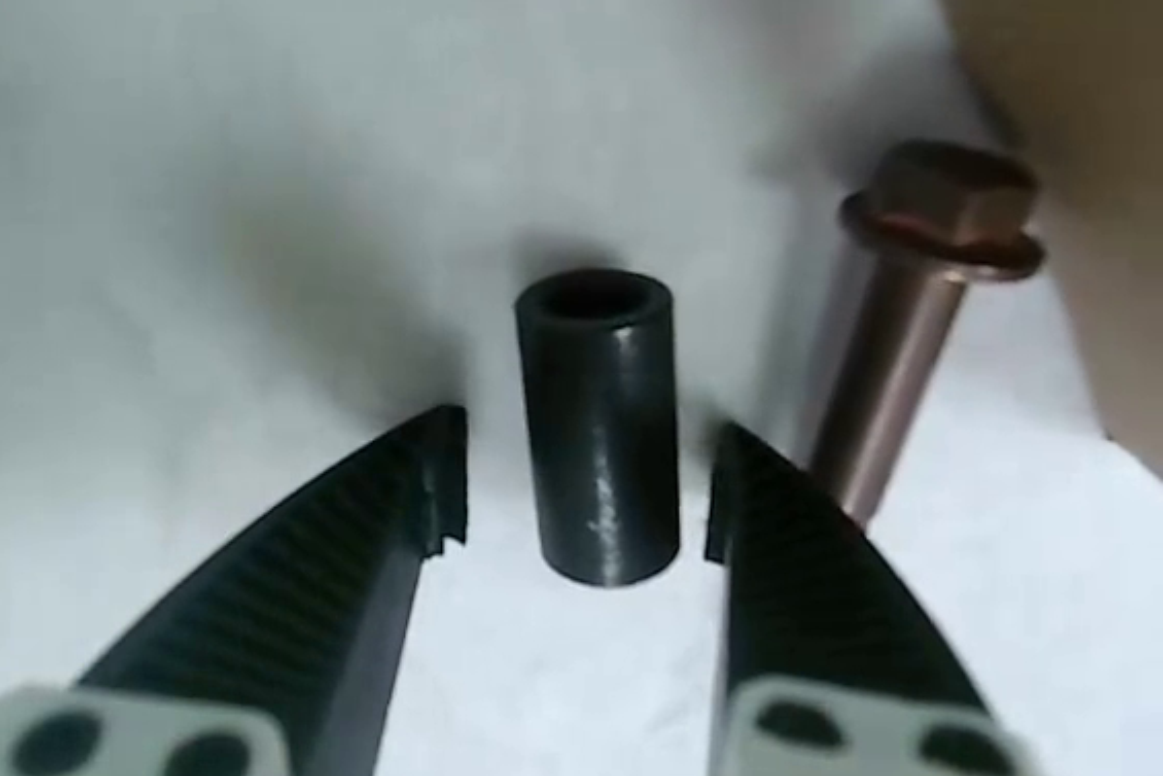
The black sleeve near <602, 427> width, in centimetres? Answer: ~1.9 centimetres
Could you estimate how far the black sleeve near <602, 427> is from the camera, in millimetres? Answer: ~113 millimetres
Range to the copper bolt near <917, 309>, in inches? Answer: ~4.3 inches
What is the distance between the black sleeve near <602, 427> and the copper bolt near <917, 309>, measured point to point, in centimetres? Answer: ~3.9 centimetres
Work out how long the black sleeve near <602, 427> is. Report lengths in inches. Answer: ~1.6 inches
